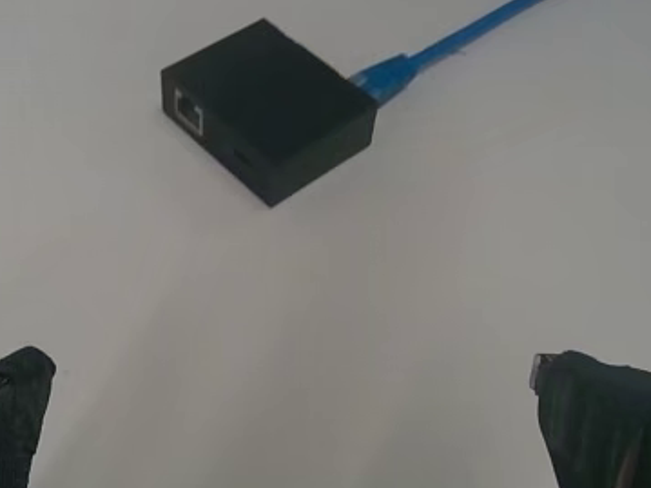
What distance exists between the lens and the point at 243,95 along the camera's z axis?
0.228 metres

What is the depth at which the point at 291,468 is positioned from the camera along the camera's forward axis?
0.549 feet

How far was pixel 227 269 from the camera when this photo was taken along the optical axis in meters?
0.204

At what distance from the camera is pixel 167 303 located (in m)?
0.194

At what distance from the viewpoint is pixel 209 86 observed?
22.8 centimetres

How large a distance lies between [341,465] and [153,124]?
0.130 meters

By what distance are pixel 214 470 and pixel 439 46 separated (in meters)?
0.173

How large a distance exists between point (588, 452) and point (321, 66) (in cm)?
17.5

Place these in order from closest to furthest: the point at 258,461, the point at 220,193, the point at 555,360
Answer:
1. the point at 555,360
2. the point at 258,461
3. the point at 220,193

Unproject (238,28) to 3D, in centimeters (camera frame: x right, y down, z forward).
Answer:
(-3.2, -7.8, 26.7)

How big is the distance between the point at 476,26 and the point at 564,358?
20.0cm

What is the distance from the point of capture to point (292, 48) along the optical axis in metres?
0.241

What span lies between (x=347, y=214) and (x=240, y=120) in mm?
43

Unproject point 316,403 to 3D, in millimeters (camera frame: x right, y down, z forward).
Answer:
(-2, 40, 180)

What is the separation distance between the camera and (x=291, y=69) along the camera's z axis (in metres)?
0.236

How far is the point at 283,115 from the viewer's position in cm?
22.4

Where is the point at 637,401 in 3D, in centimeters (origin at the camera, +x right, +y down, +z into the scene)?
(3.4, 1.7, 8.1)

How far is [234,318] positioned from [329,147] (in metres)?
0.064

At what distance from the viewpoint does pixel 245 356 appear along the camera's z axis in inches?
7.33

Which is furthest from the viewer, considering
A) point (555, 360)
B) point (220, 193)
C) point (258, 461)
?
point (220, 193)

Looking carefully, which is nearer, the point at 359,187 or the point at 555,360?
the point at 555,360

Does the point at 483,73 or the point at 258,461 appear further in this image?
the point at 483,73

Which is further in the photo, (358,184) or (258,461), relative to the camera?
(358,184)
